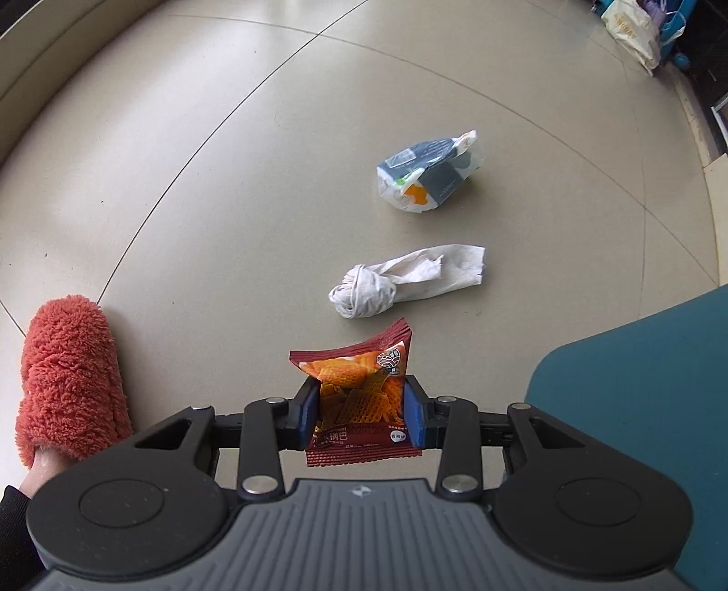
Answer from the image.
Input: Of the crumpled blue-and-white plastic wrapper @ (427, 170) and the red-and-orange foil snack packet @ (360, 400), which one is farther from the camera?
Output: crumpled blue-and-white plastic wrapper
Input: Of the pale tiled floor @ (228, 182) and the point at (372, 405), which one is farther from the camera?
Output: pale tiled floor @ (228, 182)
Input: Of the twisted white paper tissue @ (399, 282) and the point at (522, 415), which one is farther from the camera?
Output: twisted white paper tissue @ (399, 282)
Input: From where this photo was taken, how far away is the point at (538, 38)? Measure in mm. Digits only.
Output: 481
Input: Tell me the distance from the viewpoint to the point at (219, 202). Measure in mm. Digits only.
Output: 325
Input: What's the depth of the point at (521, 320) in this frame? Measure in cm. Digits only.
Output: 33.2
